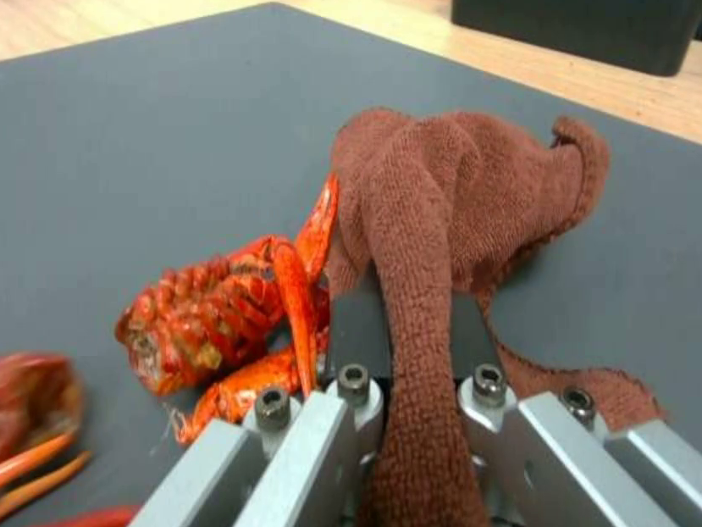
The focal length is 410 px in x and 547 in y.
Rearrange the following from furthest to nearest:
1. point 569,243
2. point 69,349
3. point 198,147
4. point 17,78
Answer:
point 17,78 → point 198,147 → point 569,243 → point 69,349

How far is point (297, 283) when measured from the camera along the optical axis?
0.140 m

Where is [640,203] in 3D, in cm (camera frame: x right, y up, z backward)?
(16.2, 2.5, -22.5)

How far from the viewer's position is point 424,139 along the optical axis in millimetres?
141

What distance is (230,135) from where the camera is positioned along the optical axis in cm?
27.8

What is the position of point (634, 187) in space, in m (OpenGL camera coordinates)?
(0.167, 0.034, -0.237)

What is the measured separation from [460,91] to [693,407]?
0.775 ft

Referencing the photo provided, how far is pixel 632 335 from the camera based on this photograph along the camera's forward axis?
162 millimetres

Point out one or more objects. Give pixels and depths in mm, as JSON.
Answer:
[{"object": "towel", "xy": [429, 242], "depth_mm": 117}]

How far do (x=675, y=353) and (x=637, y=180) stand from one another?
0.381 feet

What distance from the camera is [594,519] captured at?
6.2 cm

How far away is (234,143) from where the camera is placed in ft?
0.883

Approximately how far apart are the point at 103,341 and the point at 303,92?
212mm

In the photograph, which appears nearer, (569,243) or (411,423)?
(411,423)

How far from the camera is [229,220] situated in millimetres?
213

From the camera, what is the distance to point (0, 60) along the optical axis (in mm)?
380

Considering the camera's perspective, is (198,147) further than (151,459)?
Yes

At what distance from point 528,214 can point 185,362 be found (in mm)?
130
